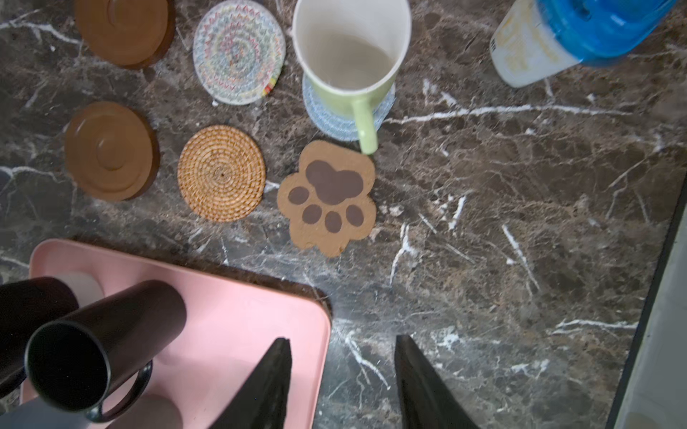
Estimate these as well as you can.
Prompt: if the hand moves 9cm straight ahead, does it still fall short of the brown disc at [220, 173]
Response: Yep

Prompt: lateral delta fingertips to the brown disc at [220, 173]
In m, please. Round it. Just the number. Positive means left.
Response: 0.14

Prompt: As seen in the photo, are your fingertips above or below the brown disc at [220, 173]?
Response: Below

